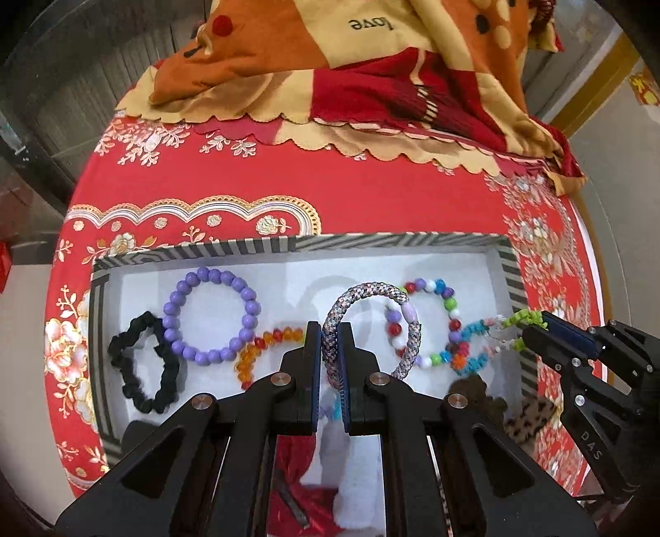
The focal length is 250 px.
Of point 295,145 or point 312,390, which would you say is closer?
point 312,390

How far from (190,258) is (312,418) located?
132mm

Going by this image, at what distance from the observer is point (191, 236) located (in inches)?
7.02

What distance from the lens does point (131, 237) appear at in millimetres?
169

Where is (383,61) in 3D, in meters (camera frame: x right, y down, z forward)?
(0.070, -0.255, 0.228)

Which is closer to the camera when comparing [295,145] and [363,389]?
[363,389]

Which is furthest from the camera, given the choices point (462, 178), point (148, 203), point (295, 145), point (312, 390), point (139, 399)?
point (462, 178)

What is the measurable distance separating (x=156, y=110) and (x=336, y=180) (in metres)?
0.241

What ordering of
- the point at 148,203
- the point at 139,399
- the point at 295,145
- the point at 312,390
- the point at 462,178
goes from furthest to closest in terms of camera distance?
the point at 462,178 > the point at 295,145 > the point at 148,203 > the point at 139,399 > the point at 312,390

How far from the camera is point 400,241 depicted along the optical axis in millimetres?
169

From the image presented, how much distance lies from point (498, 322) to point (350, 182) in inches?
7.02

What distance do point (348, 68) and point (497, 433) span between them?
33.8 centimetres

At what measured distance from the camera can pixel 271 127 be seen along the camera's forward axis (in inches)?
8.57

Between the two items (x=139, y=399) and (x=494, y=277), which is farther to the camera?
(x=494, y=277)

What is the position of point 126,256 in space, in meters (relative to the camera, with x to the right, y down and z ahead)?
(-0.134, -0.009, 0.131)

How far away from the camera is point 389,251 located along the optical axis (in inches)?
7.23

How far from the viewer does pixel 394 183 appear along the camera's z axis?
222 millimetres

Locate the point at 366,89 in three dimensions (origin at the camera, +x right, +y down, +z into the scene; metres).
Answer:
(0.042, -0.190, 0.217)

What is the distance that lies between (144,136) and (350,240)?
25.8cm

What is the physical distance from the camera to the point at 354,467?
0.368 feet

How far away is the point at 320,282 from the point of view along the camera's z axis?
0.178 meters

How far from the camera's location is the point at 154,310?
0.502 ft

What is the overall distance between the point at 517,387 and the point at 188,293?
0.921 ft
